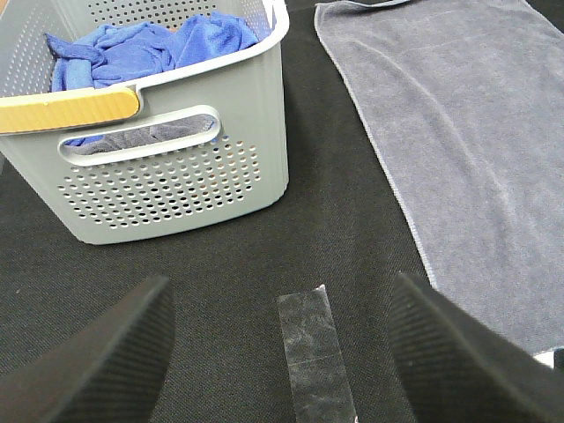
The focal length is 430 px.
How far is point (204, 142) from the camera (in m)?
0.34
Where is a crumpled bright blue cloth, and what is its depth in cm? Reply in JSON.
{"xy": [149, 43], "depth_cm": 53.4}
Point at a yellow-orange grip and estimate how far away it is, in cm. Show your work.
Position in the image: (71, 110)
Edge pixels: (67, 91), (71, 127)
Size in the image = √((71 − 67)² + (127 − 91)²) = 36 px
True size ≈ 2.5 cm
Distance from the camera = focal length × true size / size in the image = 430 × 2.5 / 36 = 29.9 cm
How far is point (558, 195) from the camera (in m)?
0.43
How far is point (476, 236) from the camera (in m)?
0.41
